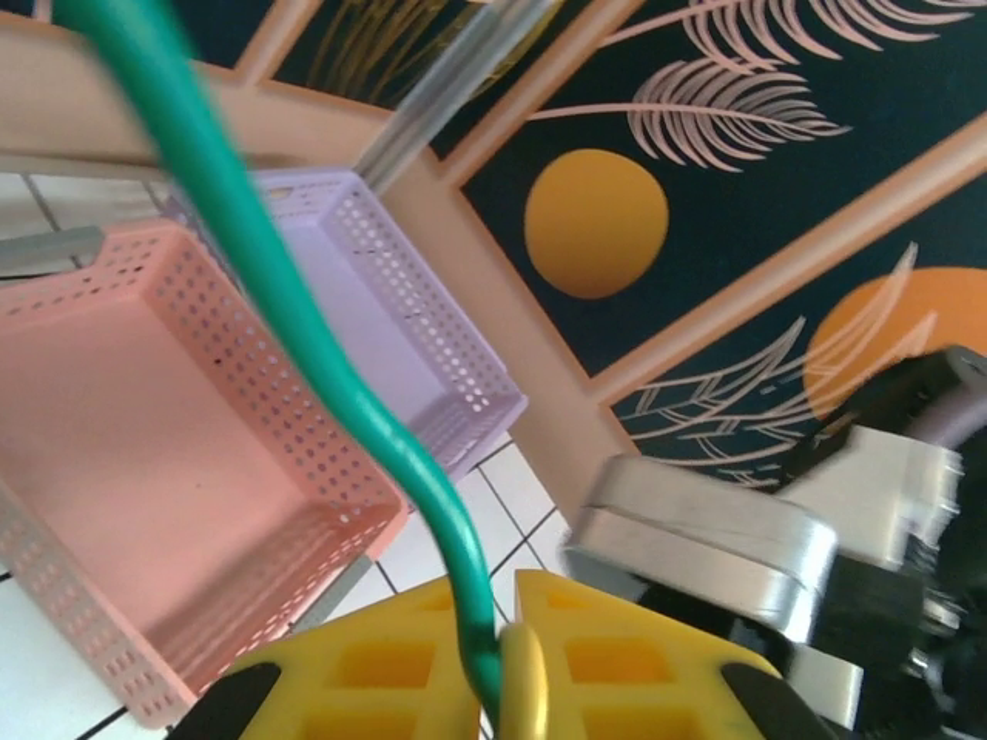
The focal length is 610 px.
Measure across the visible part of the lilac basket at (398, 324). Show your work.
Physical span ≈ 34.0 cm
Opposite edges: (280, 169), (490, 445)
Span in the image = sqrt((490 - 280)^2 + (445 - 169)^2) = 347 px
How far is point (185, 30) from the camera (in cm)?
50.5
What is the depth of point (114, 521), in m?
0.396
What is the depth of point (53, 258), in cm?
38.4
